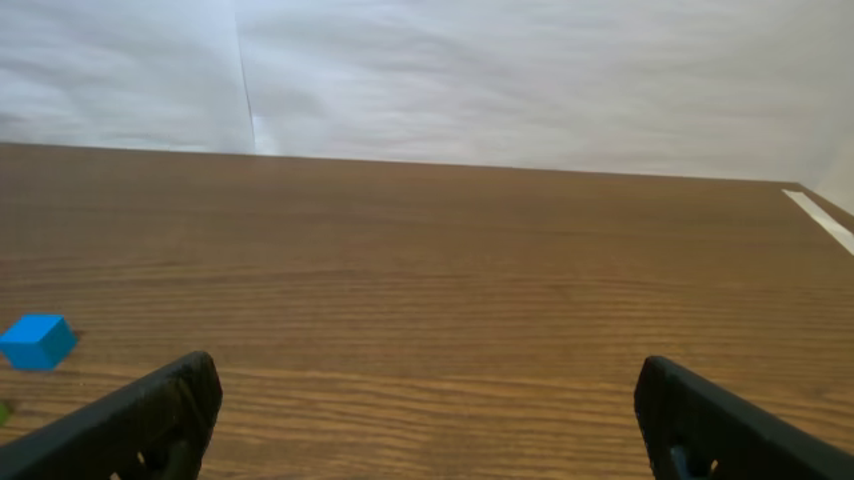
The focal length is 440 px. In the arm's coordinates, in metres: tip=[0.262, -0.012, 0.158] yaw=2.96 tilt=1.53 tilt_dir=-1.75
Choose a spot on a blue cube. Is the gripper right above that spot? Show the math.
Blue cube: pixel (38, 339)
Going straight down, the gripper lands: below the picture
Offset right in the picture ≈ -0.256 m
Offset up in the picture ≈ 0.140 m
Picture right, in the arm's axes = (cos(yaw), sin(yaw)) = (cos(2.96), sin(2.96)) = (-0.984, 0.181)
Picture up, in the arm's axes = (-sin(yaw), cos(yaw)) = (-0.181, -0.984)
Move = offset right × picture right + offset up × picture up = -0.256 × (-0.984, 0.181) + 0.140 × (-0.181, -0.984) = (0.227, -0.184) m
New position = tip + move = (0.262, -0.012) + (0.227, -0.184) = (0.489, -0.196) m
Distance to move = √(0.227² + (-0.184)²) = 0.292 m
Lined up (within 0.02 m)? 0.292 ≥ 0.02, so no
